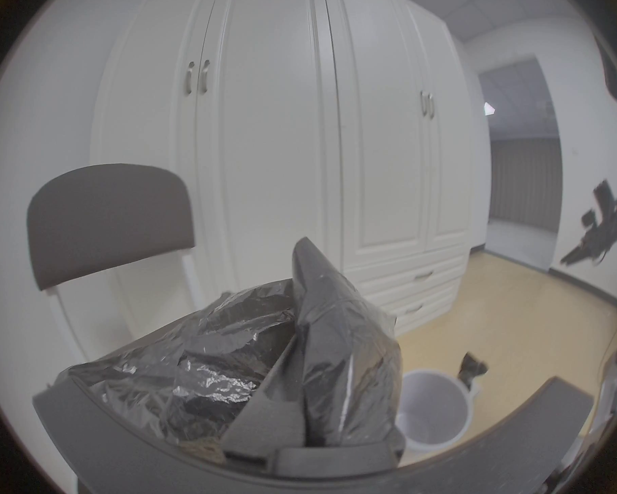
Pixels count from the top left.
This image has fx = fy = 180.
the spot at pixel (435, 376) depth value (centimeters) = 35.0
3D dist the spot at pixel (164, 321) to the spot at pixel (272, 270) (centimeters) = 41.5
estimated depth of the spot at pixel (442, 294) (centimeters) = 78.7
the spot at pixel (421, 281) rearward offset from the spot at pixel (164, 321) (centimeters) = 23.1
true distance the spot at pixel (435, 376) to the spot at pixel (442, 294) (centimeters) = 58.2
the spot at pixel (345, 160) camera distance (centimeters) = 47.6
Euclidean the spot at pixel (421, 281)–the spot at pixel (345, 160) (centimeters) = 60.2
